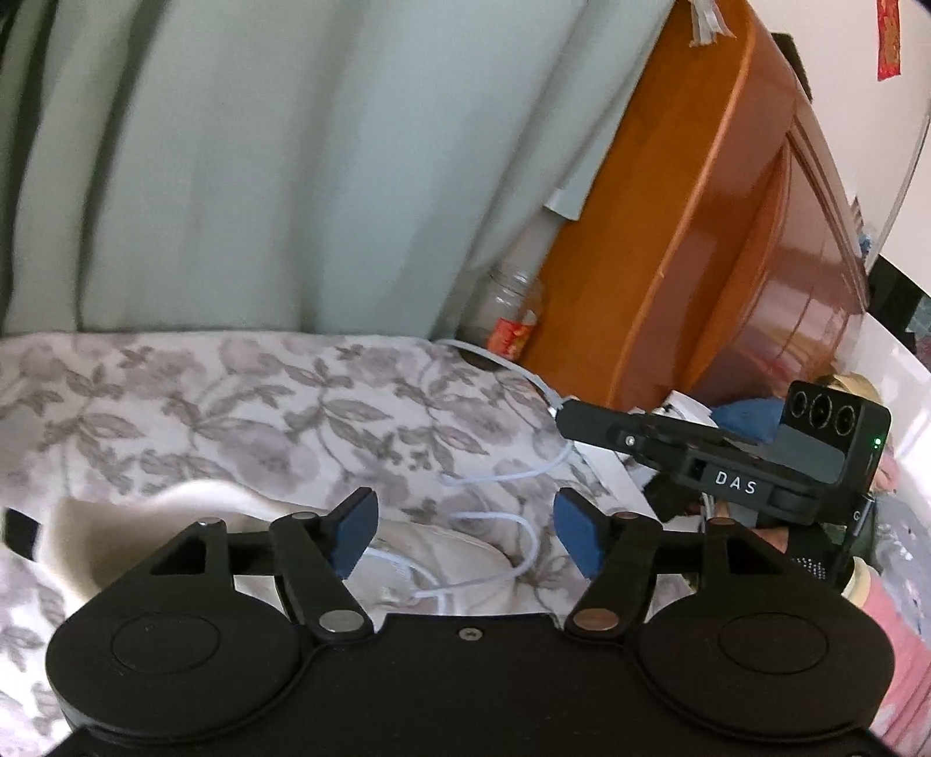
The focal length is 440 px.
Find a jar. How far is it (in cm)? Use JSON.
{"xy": [502, 314], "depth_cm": 47.0}
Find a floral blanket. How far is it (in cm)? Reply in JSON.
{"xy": [302, 418], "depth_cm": 33.3}
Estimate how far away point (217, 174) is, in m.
0.261
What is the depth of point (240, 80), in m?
0.216
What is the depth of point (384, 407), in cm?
38.7
